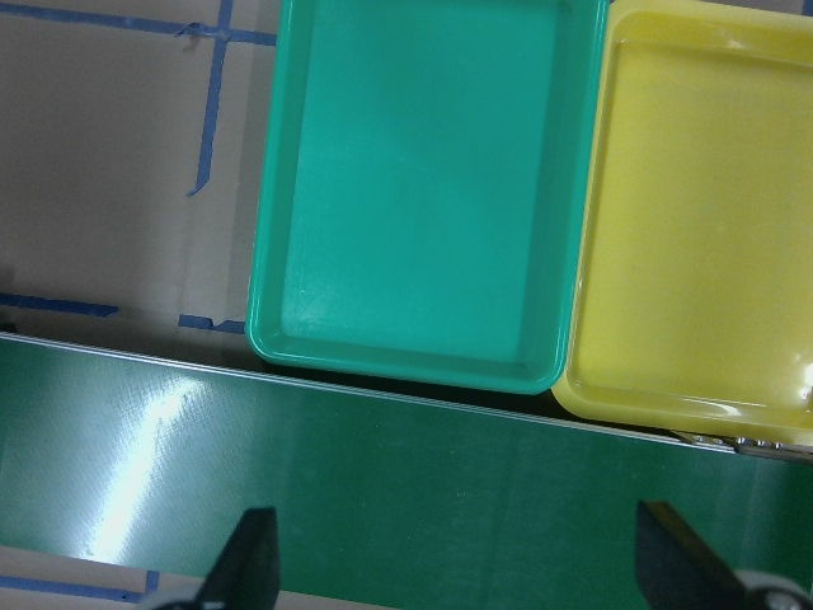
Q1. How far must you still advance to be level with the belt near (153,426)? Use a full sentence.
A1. The remaining forward travel before the fingers are even with the belt near (153,426) is 25.5cm.

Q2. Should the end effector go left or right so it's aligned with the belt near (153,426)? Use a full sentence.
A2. Measured against the claw, the belt near (153,426) lies left.

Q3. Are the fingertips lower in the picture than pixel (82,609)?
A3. No.

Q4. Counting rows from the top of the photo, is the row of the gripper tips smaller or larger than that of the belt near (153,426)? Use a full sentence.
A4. The row number is larger for the gripper tips.

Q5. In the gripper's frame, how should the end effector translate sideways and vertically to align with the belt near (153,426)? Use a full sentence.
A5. Aligning the claw with the belt near (153,426) in the gripper frame takes 19.5cm to the left and 5.7cm down.

